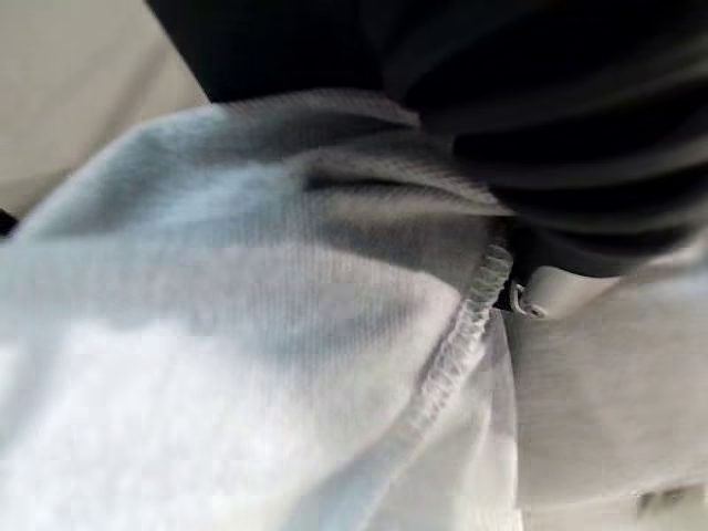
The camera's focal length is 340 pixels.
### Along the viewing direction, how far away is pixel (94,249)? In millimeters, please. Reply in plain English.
Depth: 104 millimetres.

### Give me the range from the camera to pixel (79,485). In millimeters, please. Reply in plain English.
Depth: 101 millimetres.

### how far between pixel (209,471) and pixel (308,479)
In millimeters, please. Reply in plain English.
Roughly 30 millimetres in a straight line.

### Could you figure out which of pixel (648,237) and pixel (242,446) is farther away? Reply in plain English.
That's pixel (242,446).

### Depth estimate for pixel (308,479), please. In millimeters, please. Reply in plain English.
Looks like 111 millimetres.

